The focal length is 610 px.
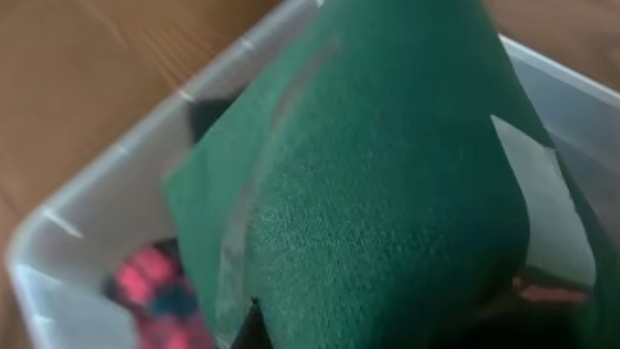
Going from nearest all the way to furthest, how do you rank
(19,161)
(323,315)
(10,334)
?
1. (323,315)
2. (10,334)
3. (19,161)

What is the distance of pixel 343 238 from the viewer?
0.076 m

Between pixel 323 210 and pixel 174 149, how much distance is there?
12.41 inches

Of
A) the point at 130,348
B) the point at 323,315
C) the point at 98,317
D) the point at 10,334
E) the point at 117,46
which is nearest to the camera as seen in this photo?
the point at 323,315

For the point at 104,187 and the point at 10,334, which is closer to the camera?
the point at 104,187

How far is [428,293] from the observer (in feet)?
0.238

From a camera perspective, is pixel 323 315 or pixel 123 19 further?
pixel 123 19

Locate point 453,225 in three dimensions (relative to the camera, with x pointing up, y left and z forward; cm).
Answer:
(-0.6, -1.8, 7.5)

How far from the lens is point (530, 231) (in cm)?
7.8

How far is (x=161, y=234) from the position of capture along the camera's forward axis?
15.68 inches

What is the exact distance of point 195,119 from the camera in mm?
370

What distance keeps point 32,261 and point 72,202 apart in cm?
3.9

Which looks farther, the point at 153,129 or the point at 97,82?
the point at 97,82

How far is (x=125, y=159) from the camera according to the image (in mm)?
372

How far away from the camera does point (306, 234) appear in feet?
0.258

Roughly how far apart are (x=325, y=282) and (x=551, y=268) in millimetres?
29

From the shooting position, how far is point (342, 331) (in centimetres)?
7.1

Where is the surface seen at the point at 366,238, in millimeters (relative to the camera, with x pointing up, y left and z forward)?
(-8, -7, 75)

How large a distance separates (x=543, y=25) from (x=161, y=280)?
0.343 m

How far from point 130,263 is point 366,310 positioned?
1.049ft

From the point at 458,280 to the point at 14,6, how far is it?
0.952 metres

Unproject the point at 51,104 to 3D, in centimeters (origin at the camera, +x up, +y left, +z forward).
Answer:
(7.9, 29.0, 69.0)

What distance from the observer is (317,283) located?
0.074m
